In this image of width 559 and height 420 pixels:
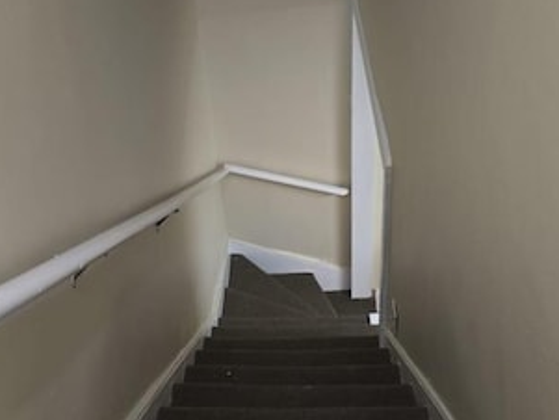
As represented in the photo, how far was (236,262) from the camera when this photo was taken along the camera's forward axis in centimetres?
475

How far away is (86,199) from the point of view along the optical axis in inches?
53.8

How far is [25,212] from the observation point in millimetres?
1049

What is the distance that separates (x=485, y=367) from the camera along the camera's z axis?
1.22 metres

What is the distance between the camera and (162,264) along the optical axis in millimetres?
2210

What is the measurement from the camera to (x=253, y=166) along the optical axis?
435cm

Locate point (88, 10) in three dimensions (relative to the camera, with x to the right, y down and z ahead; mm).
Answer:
(-488, -513, 1410)

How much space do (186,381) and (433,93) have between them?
59.4 inches

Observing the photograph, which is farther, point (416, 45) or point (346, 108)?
point (346, 108)

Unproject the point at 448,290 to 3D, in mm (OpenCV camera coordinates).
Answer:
(462, 216, 1523)

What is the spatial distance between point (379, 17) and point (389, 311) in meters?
1.35

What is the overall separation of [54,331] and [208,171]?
96.5 inches

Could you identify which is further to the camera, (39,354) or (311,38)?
(311,38)

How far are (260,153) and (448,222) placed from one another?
292 cm

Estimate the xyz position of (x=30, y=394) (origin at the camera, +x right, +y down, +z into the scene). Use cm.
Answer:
(-45, 33, 107)

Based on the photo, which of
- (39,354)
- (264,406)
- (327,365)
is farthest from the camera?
(327,365)

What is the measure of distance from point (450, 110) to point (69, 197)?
3.07 ft

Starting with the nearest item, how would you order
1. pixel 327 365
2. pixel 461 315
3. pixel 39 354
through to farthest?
1. pixel 39 354
2. pixel 461 315
3. pixel 327 365

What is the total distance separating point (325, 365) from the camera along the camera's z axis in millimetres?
2580

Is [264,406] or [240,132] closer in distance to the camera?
[264,406]

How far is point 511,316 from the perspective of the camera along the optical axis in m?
1.05

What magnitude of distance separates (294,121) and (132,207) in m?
2.54

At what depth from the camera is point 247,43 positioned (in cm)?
387
